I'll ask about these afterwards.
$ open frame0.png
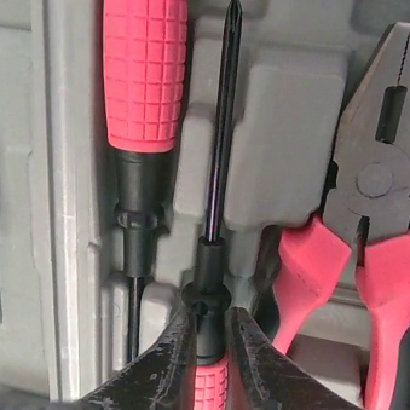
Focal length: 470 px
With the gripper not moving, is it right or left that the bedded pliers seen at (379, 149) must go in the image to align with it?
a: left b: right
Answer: a: left
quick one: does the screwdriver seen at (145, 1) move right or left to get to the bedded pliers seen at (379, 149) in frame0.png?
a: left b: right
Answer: b: right
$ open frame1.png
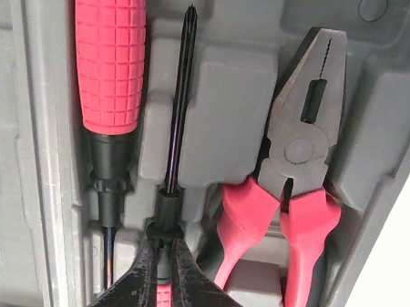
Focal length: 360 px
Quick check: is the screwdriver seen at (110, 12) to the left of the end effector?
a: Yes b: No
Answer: a: Yes
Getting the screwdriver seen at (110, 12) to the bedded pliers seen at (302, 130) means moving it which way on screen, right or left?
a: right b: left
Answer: a: right
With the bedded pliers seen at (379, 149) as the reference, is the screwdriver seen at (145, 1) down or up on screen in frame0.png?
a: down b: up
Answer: b: up
